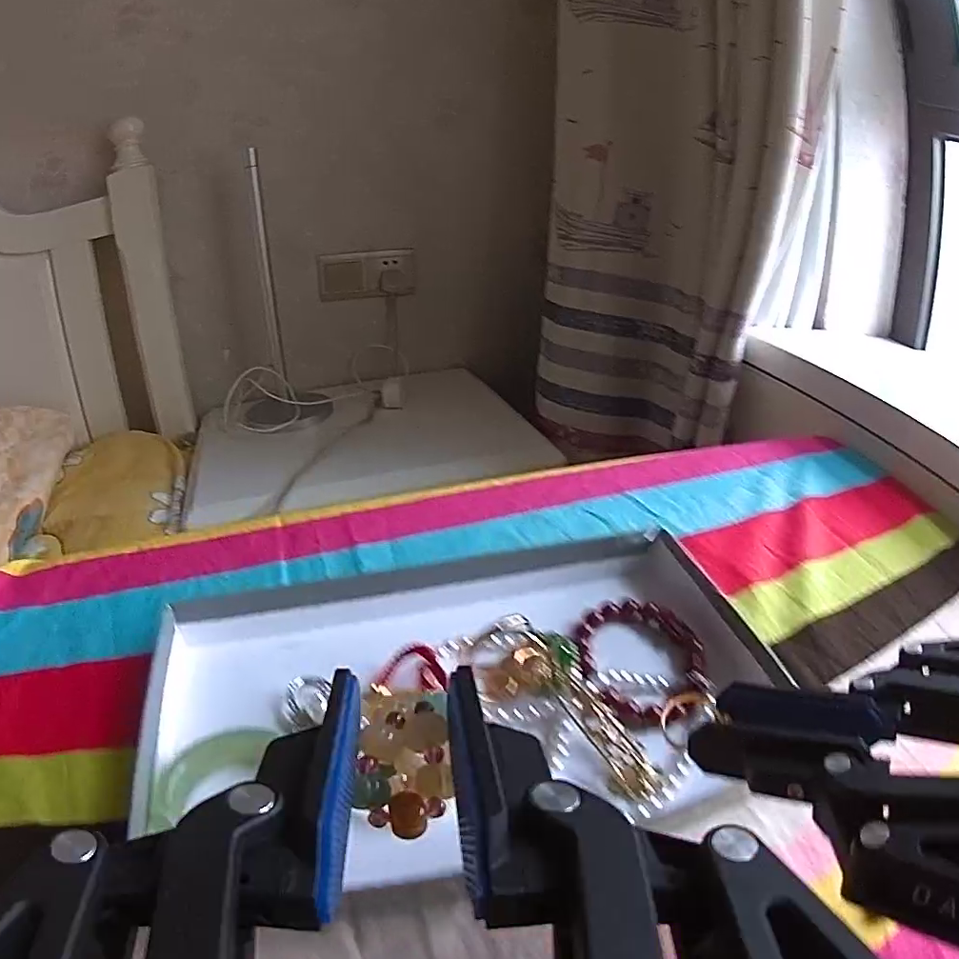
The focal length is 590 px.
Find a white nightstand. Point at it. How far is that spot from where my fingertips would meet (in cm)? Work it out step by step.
Where the fingertips would meet: pixel (403, 697), depth ≈ 13.1 cm
White nightstand: pixel (451, 434), depth ≈ 86.3 cm
Ahead = object depth − fingertip depth = 86.3 − 13.1 = 73.2 cm
Right of the fingertips ≈ 7.1 cm
Down from the fingertips ≈ -19.8 cm
Straight-line distance = √(ahead² + right² + down²) = √(73.2² + 7.1² + (-19.8)²) = 76.2 cm
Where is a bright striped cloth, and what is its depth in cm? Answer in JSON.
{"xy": [832, 559], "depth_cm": 34.2}
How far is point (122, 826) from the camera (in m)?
0.22
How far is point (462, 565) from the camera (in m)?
0.32
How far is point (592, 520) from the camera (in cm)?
39.8
